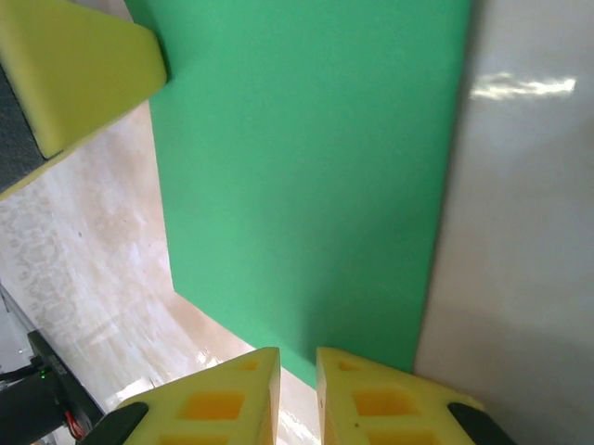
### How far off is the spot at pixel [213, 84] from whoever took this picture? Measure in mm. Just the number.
90

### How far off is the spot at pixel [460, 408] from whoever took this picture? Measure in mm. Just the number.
61

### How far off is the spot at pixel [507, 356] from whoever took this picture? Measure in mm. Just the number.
61

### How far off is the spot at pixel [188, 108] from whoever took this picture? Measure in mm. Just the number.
99

